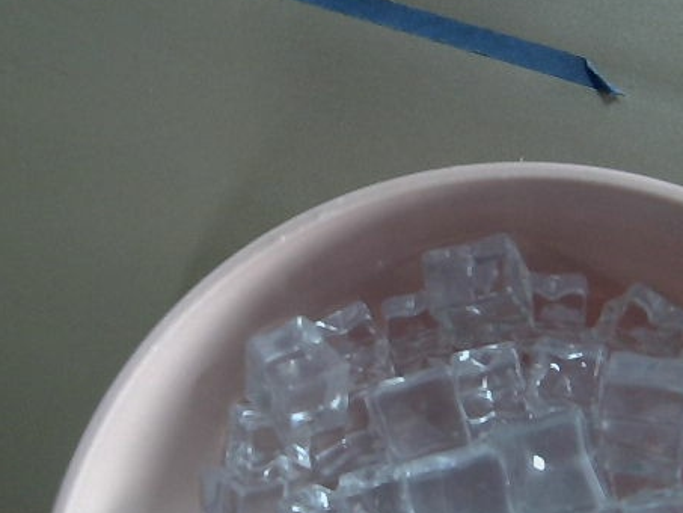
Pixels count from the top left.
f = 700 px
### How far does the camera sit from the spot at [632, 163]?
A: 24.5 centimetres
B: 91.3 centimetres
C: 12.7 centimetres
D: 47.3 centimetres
A

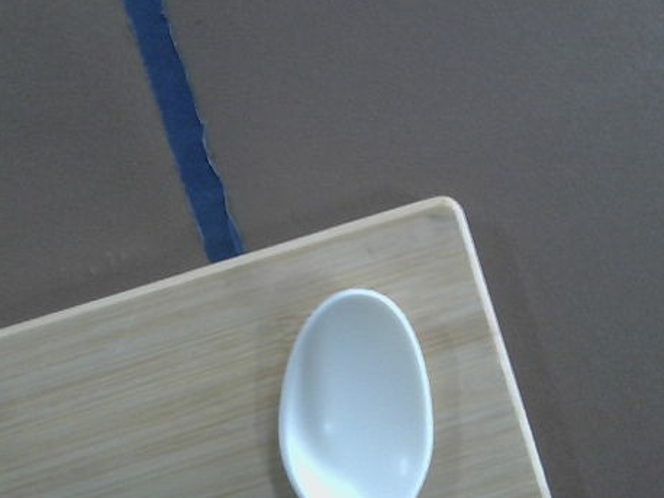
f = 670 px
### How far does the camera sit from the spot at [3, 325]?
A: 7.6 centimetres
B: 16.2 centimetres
B

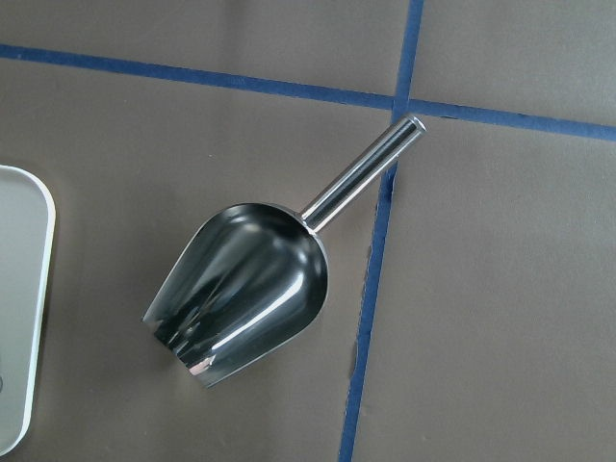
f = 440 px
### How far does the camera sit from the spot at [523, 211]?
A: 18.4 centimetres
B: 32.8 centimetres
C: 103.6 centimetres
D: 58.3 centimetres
B

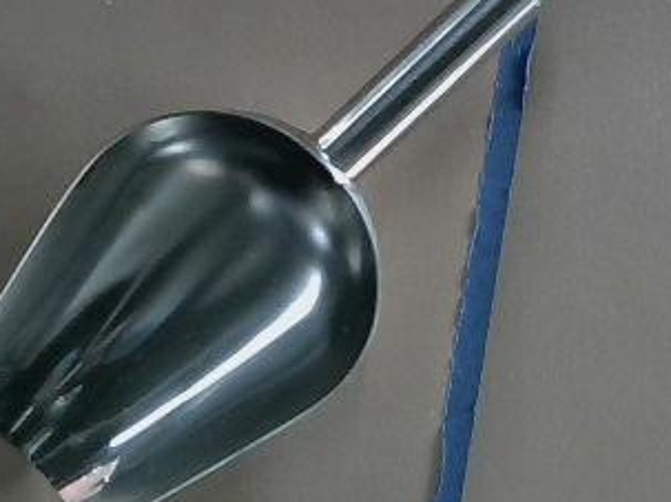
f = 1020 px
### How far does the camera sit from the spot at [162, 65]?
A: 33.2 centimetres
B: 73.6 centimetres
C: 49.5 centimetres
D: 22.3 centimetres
A

